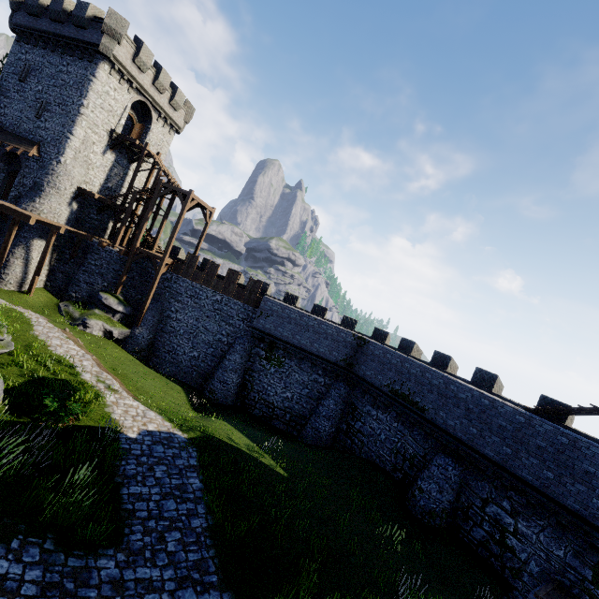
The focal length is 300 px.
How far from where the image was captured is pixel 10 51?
2588 cm

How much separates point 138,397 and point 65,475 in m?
7.97

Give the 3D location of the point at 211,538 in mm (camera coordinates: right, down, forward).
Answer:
(-2572, 6955, 8711)

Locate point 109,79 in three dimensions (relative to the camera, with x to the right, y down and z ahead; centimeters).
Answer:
(-1584, -1842, 2503)

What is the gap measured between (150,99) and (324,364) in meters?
29.6

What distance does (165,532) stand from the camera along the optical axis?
8.34 meters

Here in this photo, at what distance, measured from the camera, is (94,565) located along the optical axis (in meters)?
6.61

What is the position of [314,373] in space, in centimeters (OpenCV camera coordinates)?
(117, 565, 2275)

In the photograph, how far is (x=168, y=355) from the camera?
82.5 feet

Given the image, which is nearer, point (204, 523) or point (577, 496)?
point (204, 523)

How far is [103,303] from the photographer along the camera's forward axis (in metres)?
24.1

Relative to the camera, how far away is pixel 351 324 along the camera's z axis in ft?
86.3

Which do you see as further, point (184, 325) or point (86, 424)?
point (184, 325)

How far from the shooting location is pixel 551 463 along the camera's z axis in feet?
39.3

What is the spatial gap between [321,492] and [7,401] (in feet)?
41.8

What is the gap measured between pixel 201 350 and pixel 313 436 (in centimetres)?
1114

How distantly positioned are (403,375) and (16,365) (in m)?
19.5

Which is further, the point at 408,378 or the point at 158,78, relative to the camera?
the point at 158,78

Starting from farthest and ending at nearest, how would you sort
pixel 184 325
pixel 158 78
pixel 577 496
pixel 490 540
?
pixel 158 78 → pixel 184 325 → pixel 490 540 → pixel 577 496

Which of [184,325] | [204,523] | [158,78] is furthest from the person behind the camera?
[158,78]

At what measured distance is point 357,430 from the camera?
66.1 ft

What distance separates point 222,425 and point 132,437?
16.1ft

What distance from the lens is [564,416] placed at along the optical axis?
15.2 m
